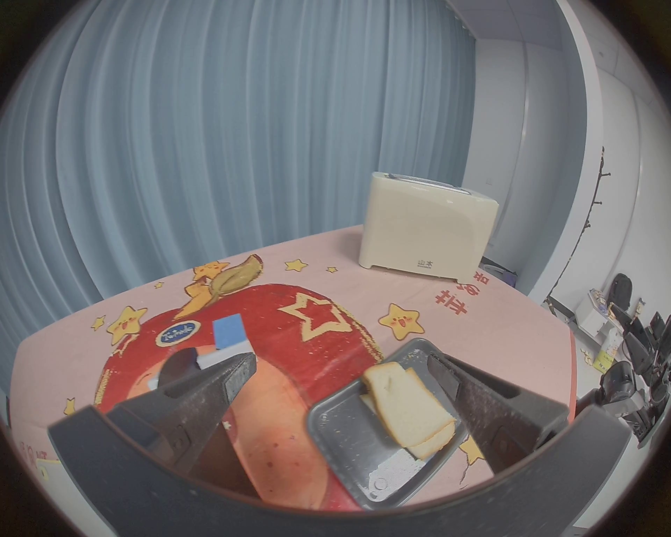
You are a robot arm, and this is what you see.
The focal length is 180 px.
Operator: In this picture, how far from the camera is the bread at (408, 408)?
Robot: approximately 12.7 cm
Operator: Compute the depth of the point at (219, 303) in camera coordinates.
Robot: approximately 23.6 cm
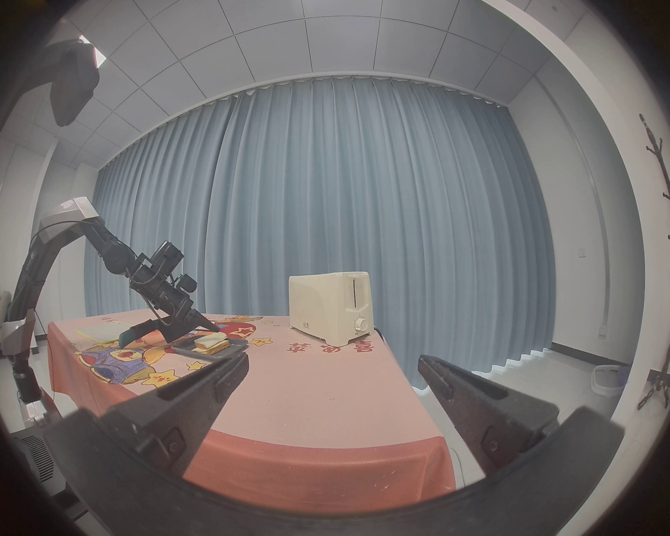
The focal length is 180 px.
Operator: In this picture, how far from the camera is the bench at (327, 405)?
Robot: approximately 18.6 cm
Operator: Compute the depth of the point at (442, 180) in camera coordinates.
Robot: approximately 120.1 cm
